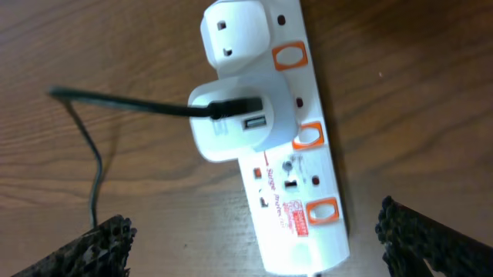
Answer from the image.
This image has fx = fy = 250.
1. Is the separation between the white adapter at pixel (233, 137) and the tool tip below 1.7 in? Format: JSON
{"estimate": false}
